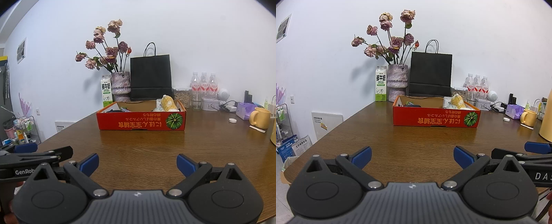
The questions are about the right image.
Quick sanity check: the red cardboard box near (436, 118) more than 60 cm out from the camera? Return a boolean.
False
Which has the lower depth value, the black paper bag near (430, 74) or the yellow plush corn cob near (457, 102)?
The closer one is the yellow plush corn cob.
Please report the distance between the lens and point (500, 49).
It's about 74.3 cm away.
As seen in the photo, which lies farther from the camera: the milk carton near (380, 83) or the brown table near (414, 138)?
The milk carton is more distant.
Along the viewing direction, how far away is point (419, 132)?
It's roughly 41.8 cm from the lens.
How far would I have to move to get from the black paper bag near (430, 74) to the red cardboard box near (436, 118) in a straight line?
Estimated: 40.7 cm.
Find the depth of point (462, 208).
I'd say 4.0 cm.
